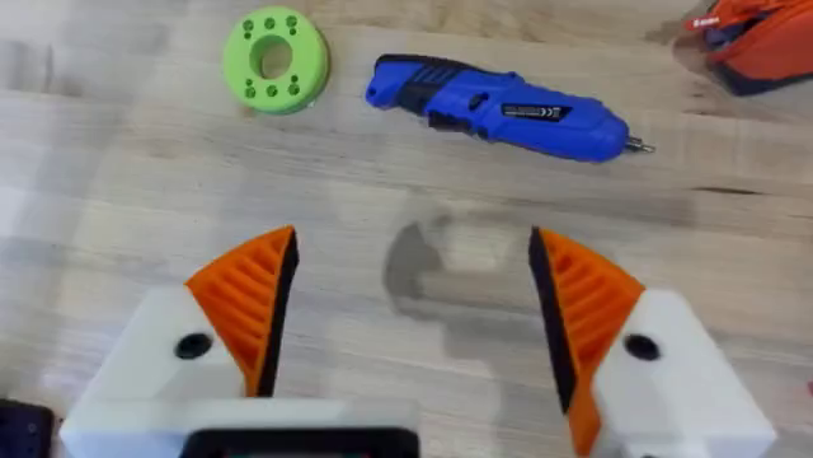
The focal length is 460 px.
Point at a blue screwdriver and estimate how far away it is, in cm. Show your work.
Pixel: (499, 107)
Edges: (372, 76), (641, 139)
Apparent size = sqrt((641 - 372)^2 + (139 - 76)^2) = 276 px
Physical size: about 22.1 cm
Depth = focal length * physical size / apparent size = 460 * 22.1 / 276 = 36.8 cm
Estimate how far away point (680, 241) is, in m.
0.373
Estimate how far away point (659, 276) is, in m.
0.374
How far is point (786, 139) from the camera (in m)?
0.364
